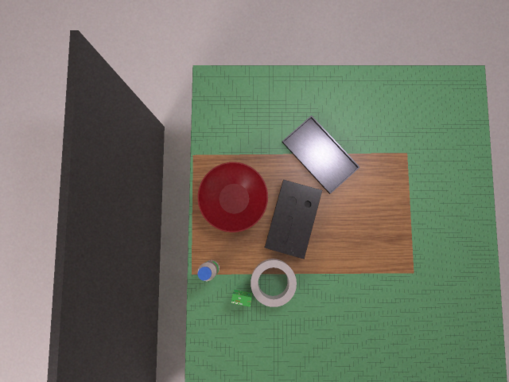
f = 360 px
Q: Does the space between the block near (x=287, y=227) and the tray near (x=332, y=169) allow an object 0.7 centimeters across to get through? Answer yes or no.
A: Yes
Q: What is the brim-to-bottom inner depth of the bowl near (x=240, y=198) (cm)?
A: 5.0 centimeters
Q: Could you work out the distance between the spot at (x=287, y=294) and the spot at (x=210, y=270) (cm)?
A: 20.3 centimeters
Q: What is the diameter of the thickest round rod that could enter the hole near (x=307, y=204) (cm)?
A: 1.8 centimeters
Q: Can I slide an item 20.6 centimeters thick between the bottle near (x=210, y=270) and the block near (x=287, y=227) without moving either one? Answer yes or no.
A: No
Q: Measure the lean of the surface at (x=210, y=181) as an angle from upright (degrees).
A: 41°
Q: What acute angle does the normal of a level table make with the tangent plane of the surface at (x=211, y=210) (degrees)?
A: 44°
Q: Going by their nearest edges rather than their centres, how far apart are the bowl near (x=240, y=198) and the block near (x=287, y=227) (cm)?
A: 2.8 centimeters
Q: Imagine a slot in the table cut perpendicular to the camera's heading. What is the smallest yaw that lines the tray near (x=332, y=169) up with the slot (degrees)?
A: 48°
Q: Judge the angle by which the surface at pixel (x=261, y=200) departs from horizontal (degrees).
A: 50°
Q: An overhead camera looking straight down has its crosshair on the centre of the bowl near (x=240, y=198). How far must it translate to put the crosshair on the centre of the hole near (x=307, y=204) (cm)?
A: 18.9 centimeters
